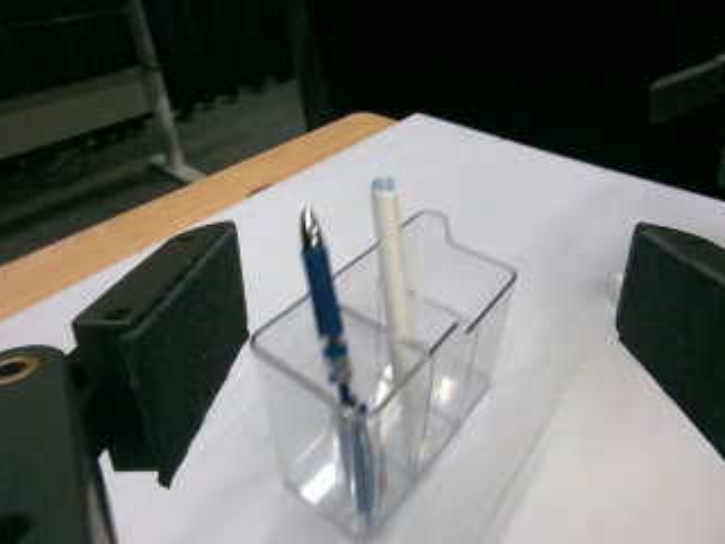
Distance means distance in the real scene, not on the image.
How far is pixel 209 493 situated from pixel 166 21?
2.527 metres

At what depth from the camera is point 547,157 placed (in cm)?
54.5

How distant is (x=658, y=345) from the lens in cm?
9.2

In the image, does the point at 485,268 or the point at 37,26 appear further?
the point at 37,26

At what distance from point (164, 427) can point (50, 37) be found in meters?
2.297

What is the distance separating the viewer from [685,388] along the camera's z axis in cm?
8.5

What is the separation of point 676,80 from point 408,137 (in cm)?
34.7

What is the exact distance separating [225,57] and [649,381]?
8.920 ft

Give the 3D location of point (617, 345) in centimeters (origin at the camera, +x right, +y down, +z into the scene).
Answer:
(17.3, 5.0, 32.2)

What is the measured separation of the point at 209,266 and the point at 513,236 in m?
0.374

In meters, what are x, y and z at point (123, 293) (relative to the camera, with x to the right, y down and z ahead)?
(-0.036, 0.003, 0.077)

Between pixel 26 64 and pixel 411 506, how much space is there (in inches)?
87.05

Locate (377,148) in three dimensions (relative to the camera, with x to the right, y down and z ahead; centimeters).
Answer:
(1.8, -14.3, 57.2)

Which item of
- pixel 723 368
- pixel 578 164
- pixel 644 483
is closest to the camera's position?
pixel 723 368

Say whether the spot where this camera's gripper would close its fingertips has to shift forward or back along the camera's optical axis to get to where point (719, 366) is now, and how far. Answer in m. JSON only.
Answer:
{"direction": "back", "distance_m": 0.034}

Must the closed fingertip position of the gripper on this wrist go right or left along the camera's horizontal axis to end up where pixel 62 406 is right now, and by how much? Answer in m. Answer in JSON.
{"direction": "left", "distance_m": 0.053}

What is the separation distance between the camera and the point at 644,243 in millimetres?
94

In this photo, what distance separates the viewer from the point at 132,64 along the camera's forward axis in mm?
2116

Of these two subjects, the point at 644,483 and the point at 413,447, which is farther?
the point at 644,483

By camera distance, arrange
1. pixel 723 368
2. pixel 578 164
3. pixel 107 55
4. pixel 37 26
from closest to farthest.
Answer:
pixel 723 368 < pixel 578 164 < pixel 37 26 < pixel 107 55

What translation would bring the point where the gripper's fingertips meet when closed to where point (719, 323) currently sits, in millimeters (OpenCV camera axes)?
(41, 6, -34)

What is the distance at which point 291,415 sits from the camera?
201 millimetres

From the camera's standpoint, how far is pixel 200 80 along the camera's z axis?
2529mm

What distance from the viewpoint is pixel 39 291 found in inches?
16.18

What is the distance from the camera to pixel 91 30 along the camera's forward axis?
1963mm

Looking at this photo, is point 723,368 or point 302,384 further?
point 302,384

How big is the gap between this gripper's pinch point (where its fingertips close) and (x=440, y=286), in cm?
17.0
